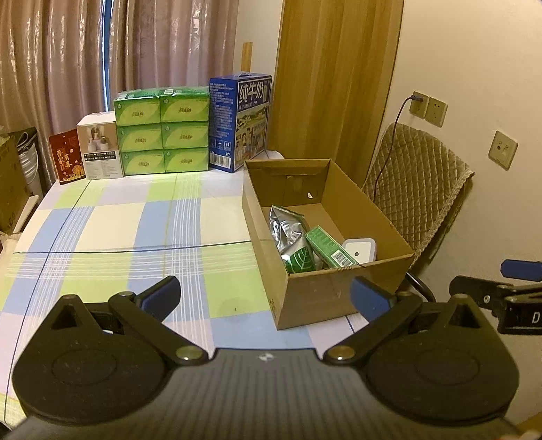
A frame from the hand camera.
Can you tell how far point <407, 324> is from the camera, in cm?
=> 7.6
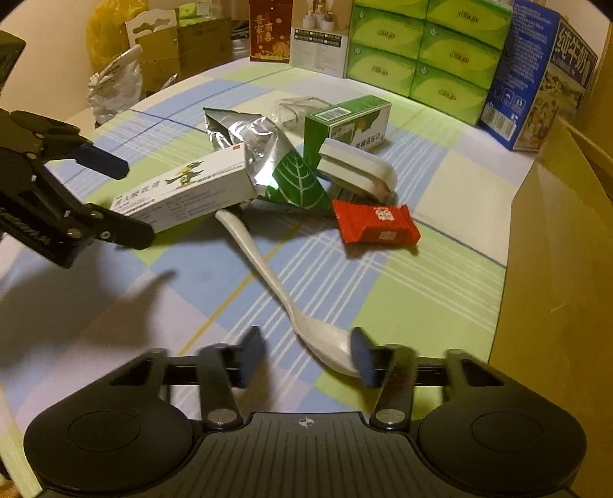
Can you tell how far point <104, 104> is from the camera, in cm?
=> 78.2
